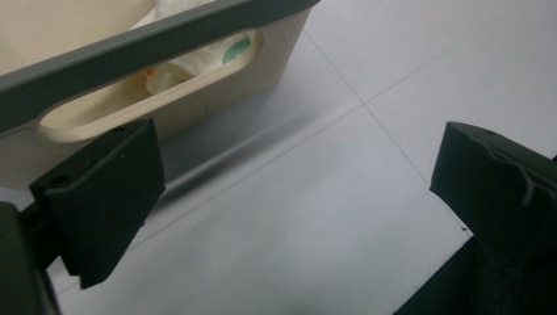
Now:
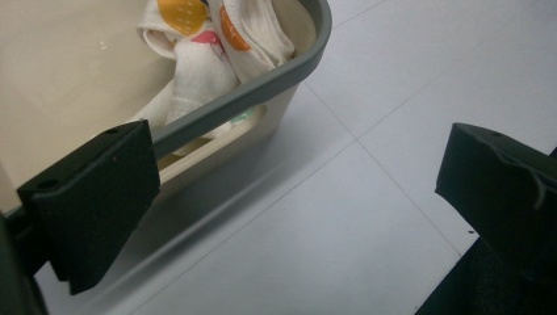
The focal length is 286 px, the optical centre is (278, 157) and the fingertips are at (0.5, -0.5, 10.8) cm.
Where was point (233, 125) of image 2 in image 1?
[224, 62]
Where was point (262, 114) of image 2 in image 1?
[258, 49]
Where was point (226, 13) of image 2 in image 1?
out of view
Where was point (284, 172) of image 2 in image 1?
[282, 131]
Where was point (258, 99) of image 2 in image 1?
[250, 21]
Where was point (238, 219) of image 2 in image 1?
[227, 177]
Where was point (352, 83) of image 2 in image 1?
[363, 44]
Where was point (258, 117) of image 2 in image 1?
[254, 52]
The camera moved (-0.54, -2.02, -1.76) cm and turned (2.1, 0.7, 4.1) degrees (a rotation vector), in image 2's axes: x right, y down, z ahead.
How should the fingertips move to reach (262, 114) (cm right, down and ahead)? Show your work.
Same point in image 1: (258, 49)
Lens distortion: small
Without the rotation = (258, 49) rotated by (-2.1, -0.7, -4.1) degrees = (248, 63)
Disparity in y = 63 - 114 = -51 px
Pixels from centre = 63 - 157 = -94 px
Depth = (focal length * move down - pixels from centre * move ahead) / disparity = (286 * (-2.02) - (-94) * (-1.76)) / (-51) = (-577.72 - 165.44) / (-51) = -743.16 / (-51) = 14.6 cm
Right of the camera = (x - centre x) * depth / focal length = (262 - 278) * 14.6 / 286 = -0.8 cm
Down from the camera = (y - centre y) * depth / focal length = (114 - 157) * 14.6 / 286 = -2.2 cm
Offset = (right, down, depth) - fingertips = (-0.8, -2.2, 14.6) - (0.5, -0.5, 10.8) = (-1.3, -1.7, 3.8) cm
Between the fingers? no
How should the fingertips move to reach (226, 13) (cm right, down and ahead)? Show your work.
Same point in image 1: out of view, so can't triangulate
Depth ~ 14.2 cm
Right of the camera = (x - centre x) * depth / focal length = (226 - 278) * 14.2 / 286 = -2.6 cm
Down from the camera = (y - centre y) * depth / focal length = (13 - 157) * 14.2 / 286 = -7.1 cm
Offset = (right, down, depth) - fingertips = (-2.6, -7.1, 14.2) - (0.5, -0.5, 10.8) = (-3.1, -6.6, 3.4) cm
Between the fingers? no
